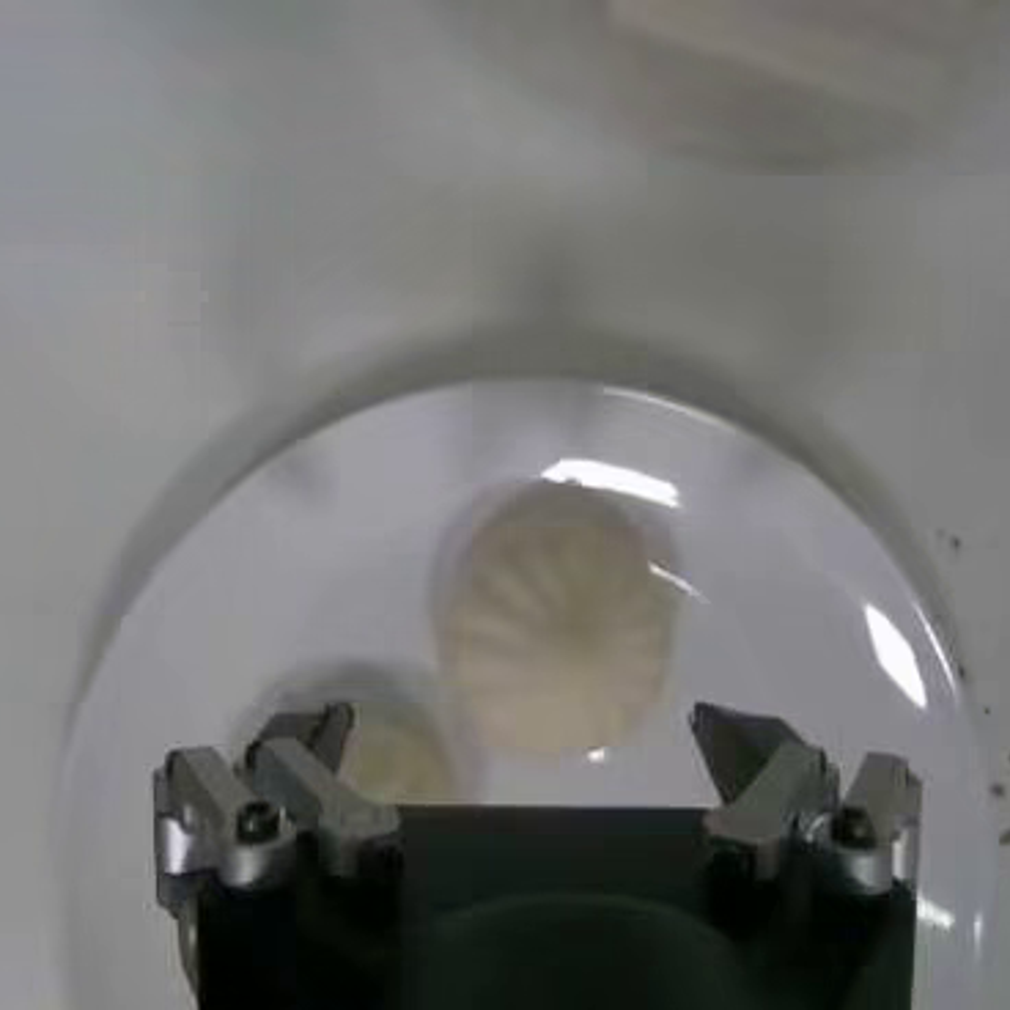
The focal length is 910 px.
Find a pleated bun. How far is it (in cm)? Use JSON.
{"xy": [553, 618], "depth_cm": 31.3}
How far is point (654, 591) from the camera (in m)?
0.316
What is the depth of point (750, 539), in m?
0.315
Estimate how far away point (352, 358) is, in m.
0.316
